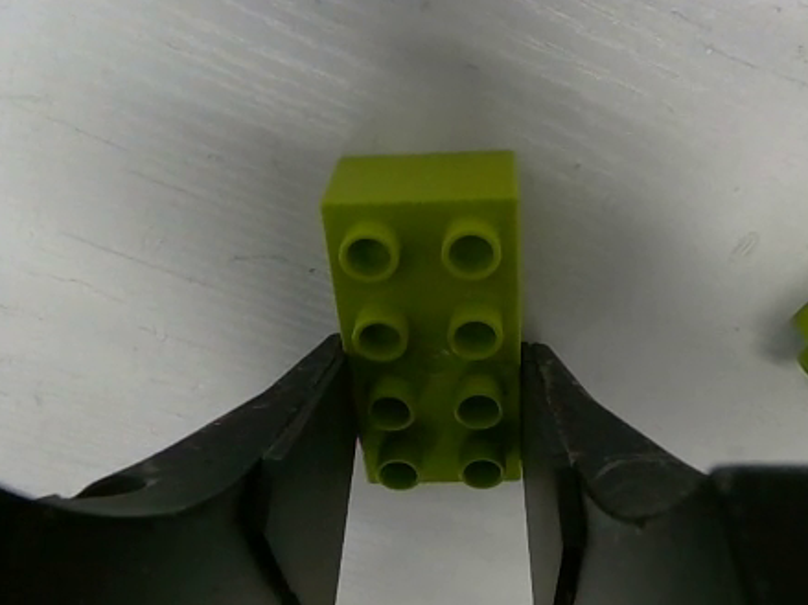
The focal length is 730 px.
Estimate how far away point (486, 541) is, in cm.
18.3
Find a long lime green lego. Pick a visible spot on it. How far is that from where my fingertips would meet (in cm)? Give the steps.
Where the fingertips would meet: pixel (440, 356), depth: about 14.9 cm
Long lime green lego: pixel (420, 227), depth: about 11.6 cm
Forward = object depth - fingertip depth = 11.6 - 14.9 = -3.3 cm
Right of the fingertips: about -0.2 cm
Down from the fingertips: about -2.4 cm
Straight-line distance = sqrt(forward^2 + right^2 + down^2) = sqrt((-3.3)^2 + (-0.2)^2 + (-2.4)^2) = 4.1 cm
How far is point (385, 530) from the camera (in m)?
0.181
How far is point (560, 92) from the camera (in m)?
0.122
